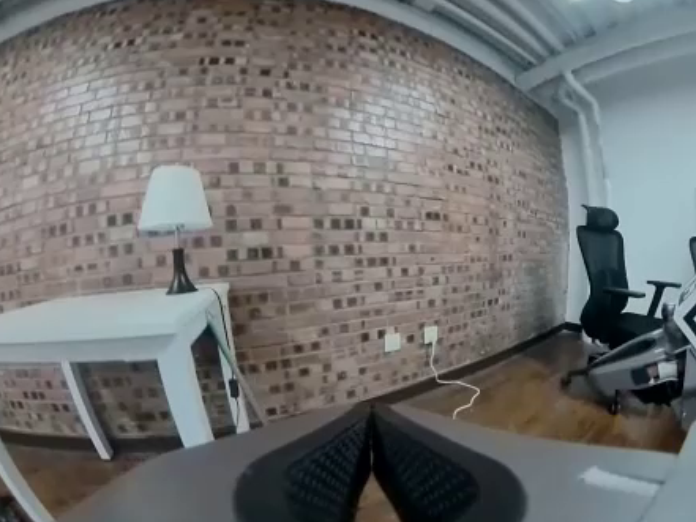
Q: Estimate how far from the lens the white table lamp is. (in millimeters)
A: The camera is 514 millimetres from the white table lamp.
